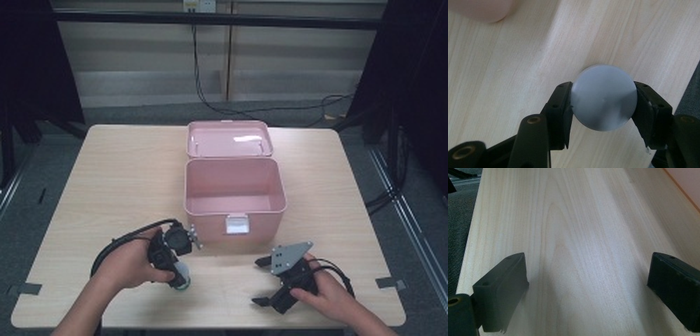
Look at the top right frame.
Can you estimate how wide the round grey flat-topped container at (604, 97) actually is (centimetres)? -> 3.9 cm.
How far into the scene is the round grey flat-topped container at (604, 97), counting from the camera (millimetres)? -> 89 mm.
